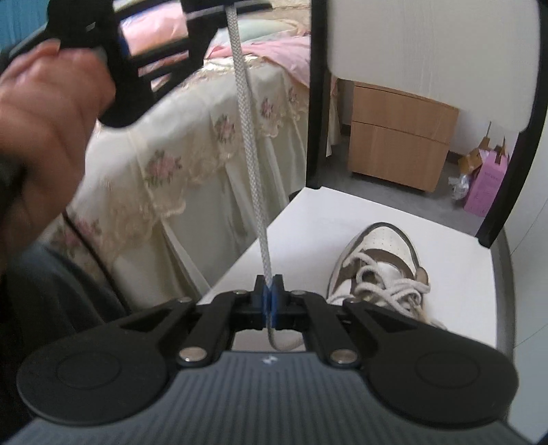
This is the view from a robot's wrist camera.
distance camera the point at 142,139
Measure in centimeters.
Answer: 31.7 cm
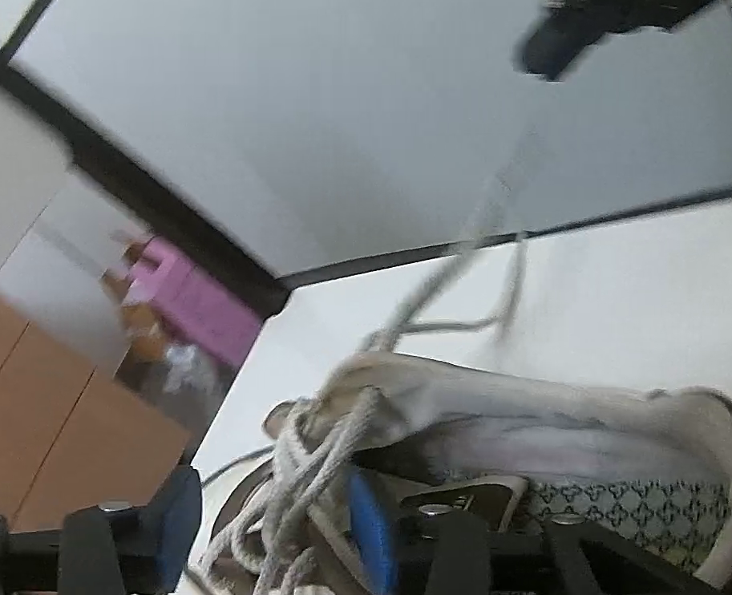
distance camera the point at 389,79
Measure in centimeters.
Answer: 71.1 cm
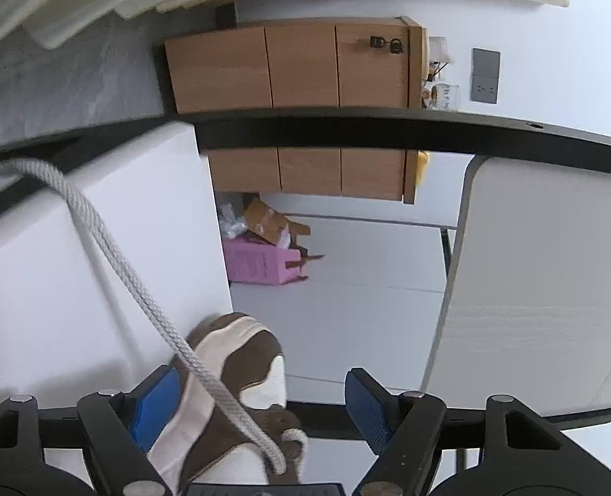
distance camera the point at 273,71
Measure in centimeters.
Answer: 80.1 cm
